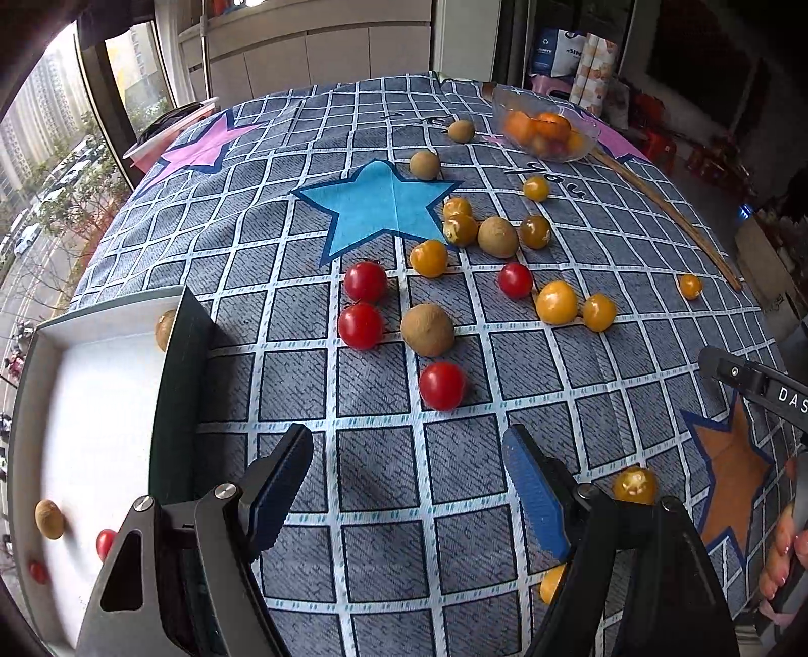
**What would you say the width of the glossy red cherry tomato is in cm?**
2.2 centimetres.

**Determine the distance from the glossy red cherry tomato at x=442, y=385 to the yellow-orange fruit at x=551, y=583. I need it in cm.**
10.1 centimetres.

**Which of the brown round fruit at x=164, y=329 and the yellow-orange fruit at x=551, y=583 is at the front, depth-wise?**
The yellow-orange fruit.

